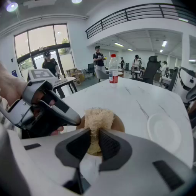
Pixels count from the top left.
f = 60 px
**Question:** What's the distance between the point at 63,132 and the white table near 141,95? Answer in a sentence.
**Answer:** I get 42.0 cm.

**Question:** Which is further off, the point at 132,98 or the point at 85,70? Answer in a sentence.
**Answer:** The point at 85,70 is the farther one.

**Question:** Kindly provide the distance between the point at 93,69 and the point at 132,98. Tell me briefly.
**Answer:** ~378.9 cm

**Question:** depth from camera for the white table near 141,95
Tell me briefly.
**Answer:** Roughly 29.6 cm from the viewpoint.

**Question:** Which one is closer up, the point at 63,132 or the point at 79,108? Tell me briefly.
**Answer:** The point at 63,132, by the look of it.

